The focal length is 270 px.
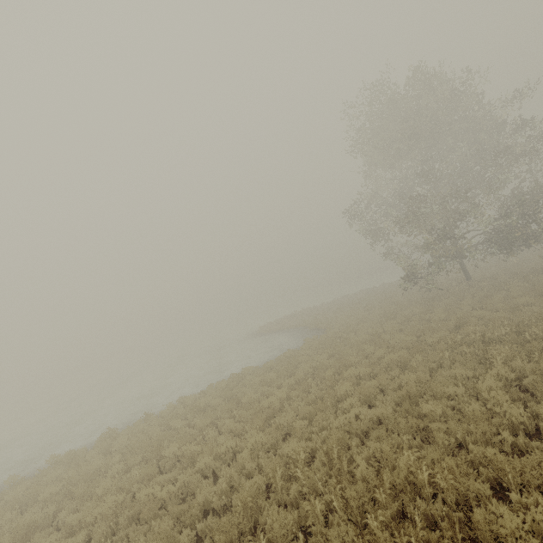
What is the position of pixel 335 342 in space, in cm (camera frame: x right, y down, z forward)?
(411, 458, 1763)

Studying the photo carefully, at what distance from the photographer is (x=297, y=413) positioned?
1017 centimetres

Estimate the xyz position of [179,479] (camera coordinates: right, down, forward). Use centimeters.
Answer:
(-278, 628, 828)

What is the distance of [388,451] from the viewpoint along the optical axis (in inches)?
244

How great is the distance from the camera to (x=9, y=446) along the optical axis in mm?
19182

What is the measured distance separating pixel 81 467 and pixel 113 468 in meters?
2.21

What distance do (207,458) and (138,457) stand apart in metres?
3.61

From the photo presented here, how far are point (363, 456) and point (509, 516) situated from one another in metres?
2.91

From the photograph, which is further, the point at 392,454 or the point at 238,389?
the point at 238,389

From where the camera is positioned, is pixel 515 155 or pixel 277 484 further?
pixel 515 155

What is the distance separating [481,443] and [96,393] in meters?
32.7

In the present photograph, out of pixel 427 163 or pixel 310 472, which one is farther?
pixel 427 163

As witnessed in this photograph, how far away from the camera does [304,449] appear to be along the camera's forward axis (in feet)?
25.6

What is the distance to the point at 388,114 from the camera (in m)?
21.8

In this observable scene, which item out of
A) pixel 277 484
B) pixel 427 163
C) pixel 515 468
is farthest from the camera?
pixel 427 163

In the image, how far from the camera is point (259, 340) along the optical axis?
29.3 meters

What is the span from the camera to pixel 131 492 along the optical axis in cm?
862

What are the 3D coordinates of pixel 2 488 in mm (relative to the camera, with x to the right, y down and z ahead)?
(-11955, 9651, 12253)

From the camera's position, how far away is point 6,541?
7.35 metres

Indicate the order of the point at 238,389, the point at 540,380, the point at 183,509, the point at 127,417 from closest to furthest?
the point at 183,509 < the point at 540,380 < the point at 238,389 < the point at 127,417

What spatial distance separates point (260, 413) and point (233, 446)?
1463mm

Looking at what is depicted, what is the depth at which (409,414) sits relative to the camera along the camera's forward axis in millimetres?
7946

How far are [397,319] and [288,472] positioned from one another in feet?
44.8
